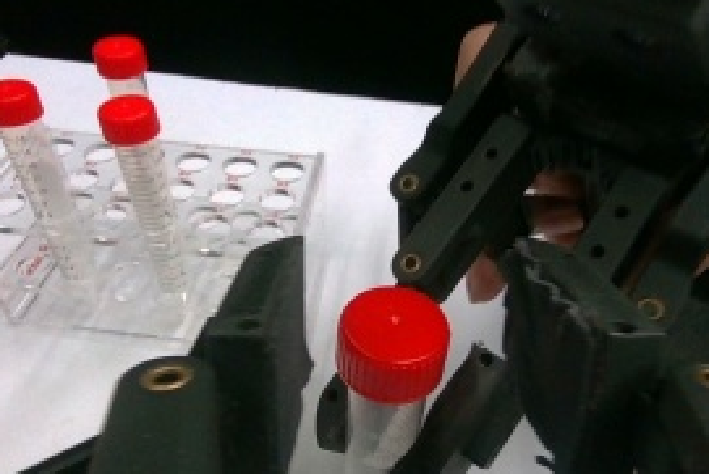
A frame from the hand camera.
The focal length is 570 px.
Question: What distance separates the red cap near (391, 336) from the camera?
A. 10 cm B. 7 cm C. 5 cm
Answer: A

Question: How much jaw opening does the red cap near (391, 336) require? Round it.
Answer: 2 cm

